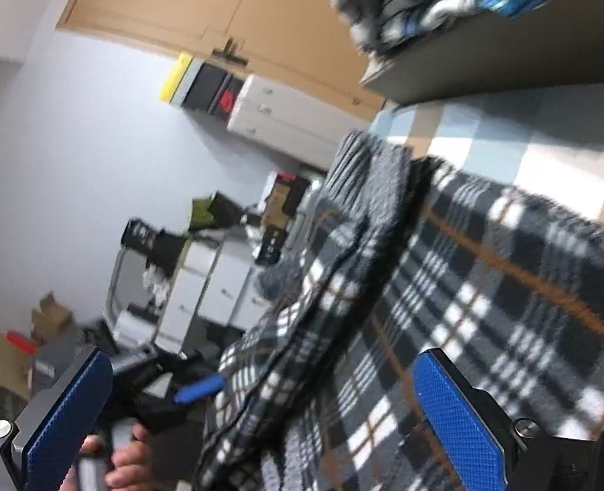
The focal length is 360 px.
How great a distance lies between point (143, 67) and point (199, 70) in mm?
584

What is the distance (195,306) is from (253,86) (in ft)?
3.577

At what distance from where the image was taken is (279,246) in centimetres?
147.1

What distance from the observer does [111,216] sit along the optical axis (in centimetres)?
197.7

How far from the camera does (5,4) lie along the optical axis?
1.199 m

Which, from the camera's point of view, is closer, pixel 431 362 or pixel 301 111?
pixel 431 362

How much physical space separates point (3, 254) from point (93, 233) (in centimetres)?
82.5

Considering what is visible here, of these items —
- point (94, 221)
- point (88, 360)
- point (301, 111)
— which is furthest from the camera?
point (94, 221)

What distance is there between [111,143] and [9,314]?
1.562 metres

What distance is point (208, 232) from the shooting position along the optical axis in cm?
183.1

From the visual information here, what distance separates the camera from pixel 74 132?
1829mm

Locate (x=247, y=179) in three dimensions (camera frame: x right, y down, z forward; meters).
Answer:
(-0.305, -0.378, 2.030)

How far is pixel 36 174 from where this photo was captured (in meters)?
1.845

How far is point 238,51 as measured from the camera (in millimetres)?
1862

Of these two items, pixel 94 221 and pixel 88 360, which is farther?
pixel 94 221

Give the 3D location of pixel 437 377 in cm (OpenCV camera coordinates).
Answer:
(4.1, 3.9, 9.8)

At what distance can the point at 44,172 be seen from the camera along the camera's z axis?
6.077ft
